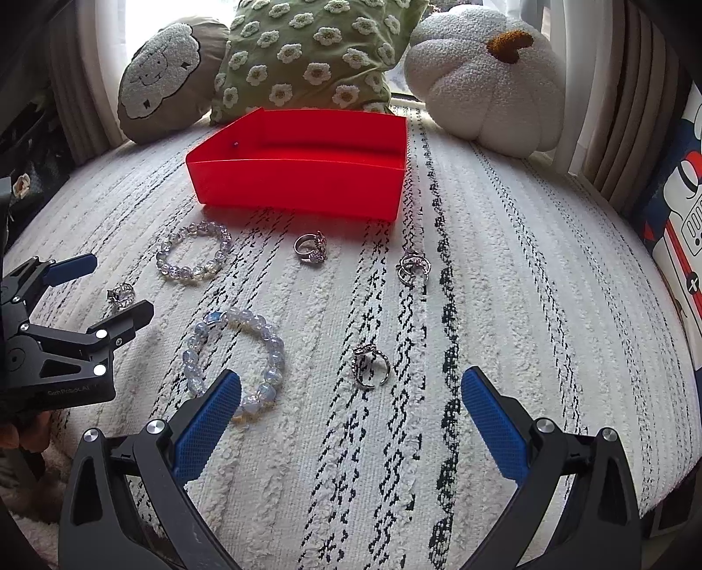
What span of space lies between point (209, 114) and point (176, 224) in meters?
0.49

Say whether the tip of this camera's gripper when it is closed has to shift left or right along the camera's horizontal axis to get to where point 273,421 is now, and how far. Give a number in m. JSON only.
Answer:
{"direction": "left", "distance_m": 0.041}

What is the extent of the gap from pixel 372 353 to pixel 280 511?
103mm

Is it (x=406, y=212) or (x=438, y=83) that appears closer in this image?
(x=406, y=212)

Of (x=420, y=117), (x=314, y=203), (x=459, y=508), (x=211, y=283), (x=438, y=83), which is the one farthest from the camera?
(x=420, y=117)

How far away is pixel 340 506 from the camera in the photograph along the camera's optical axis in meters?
0.10

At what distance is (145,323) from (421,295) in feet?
0.63

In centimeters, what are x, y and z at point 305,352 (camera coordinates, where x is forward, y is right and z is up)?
(15.2, -2.5, -3.5)

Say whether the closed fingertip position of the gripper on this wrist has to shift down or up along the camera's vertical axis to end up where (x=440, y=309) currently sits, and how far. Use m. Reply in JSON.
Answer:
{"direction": "up", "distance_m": 0.025}

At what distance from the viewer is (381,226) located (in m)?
0.23

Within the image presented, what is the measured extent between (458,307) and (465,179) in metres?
0.20

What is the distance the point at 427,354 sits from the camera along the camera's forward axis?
15.3 cm

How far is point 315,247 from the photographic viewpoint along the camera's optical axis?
20.5cm

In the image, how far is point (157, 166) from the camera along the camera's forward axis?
0.34 m

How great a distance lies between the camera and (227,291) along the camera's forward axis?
0.18 meters

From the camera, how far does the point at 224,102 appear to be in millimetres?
398

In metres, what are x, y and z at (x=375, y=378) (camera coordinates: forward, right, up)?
(0.144, 0.014, -0.048)

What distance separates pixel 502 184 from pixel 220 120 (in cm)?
54.3

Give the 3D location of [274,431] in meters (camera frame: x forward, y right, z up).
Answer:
(0.122, -0.038, -0.072)

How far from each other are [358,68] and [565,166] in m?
0.41

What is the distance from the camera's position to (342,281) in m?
0.19

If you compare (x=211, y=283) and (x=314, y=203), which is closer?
(x=211, y=283)

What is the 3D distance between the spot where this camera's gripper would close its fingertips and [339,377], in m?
0.02

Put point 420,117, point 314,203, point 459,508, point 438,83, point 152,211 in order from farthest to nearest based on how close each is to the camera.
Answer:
1. point 420,117
2. point 438,83
3. point 152,211
4. point 314,203
5. point 459,508

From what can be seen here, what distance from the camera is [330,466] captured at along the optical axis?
11.2 cm

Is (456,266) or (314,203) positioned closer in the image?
(456,266)

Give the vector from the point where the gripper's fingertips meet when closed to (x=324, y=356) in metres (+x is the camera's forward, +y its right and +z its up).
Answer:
(0.022, -0.016, -0.001)
